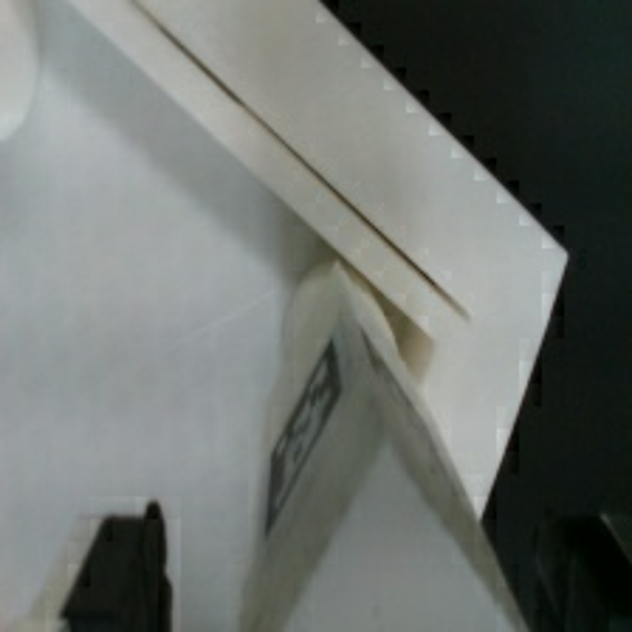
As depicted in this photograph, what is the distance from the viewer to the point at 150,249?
137 mm

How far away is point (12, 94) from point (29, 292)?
33mm

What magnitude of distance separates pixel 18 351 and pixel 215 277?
6.2 centimetres

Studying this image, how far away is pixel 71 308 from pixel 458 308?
0.377 ft

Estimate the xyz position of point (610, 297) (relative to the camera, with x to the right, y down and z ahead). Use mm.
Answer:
(98, -3, 151)

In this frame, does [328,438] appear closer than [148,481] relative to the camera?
Yes

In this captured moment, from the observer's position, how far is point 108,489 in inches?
5.74

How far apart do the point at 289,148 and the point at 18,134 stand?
0.270 ft

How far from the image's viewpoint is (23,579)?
144mm

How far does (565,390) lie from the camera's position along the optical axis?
15.5cm

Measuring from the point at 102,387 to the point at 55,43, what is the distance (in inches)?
2.31

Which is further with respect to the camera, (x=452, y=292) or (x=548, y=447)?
(x=548, y=447)

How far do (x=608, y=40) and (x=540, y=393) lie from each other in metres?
0.07

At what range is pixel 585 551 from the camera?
74 millimetres

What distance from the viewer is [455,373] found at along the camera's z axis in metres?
0.12

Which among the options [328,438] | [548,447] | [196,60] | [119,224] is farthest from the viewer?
[548,447]

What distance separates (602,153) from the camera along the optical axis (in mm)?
145

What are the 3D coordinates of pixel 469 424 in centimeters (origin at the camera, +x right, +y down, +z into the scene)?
(4.2, 1.8, 12.4)

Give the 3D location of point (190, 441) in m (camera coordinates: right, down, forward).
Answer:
(-0.043, 0.024, 0.146)

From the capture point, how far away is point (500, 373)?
4.84 inches

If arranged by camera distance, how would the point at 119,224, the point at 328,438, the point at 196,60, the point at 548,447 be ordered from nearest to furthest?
the point at 328,438
the point at 196,60
the point at 119,224
the point at 548,447

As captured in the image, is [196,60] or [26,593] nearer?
[196,60]

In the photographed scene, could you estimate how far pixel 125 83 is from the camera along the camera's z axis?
130 mm
